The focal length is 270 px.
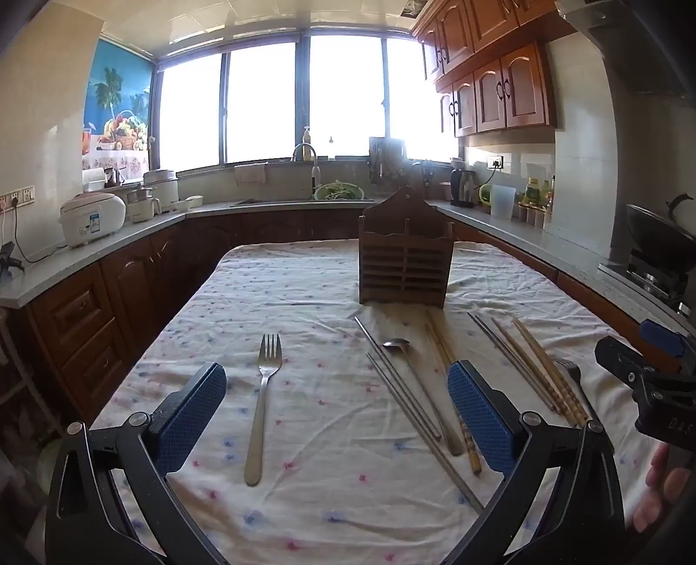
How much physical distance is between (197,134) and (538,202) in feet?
8.199

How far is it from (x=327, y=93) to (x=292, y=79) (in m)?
0.319

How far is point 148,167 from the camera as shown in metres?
1.769

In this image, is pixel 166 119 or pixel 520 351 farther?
pixel 166 119

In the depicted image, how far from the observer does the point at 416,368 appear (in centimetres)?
28.5

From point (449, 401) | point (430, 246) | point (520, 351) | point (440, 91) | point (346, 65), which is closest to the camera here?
point (449, 401)

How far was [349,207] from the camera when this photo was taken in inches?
54.14

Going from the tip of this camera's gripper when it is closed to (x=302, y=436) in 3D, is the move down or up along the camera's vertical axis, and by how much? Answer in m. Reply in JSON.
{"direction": "down", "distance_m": 0.095}

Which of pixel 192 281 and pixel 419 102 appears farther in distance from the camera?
pixel 419 102

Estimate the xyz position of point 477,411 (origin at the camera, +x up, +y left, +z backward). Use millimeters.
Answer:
(-44, -50, -77)

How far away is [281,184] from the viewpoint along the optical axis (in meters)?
1.812

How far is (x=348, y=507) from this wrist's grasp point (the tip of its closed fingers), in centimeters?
12.4

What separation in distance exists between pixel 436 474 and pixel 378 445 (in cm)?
5.7

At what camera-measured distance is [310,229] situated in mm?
1417

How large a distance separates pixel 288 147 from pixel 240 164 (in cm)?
39.8

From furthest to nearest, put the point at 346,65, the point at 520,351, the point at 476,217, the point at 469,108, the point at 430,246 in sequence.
the point at 346,65, the point at 469,108, the point at 476,217, the point at 430,246, the point at 520,351

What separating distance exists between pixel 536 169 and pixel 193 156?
8.178 ft

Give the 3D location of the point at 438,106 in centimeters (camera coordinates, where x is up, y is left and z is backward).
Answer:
(138.5, -80.1, -162.7)

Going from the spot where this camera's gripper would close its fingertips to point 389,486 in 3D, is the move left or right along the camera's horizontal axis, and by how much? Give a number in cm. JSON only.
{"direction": "right", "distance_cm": 4.1}

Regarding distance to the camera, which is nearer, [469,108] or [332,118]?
[469,108]

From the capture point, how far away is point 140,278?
966 millimetres

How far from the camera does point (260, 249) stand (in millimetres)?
697

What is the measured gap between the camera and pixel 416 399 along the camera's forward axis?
0.793 feet

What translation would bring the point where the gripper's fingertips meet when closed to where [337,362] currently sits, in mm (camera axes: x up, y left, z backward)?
(-54, -4, -168)

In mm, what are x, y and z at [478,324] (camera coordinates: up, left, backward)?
(-60, -218, -364)

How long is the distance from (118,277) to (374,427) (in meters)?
1.087

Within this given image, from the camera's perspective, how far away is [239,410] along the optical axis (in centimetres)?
22.7
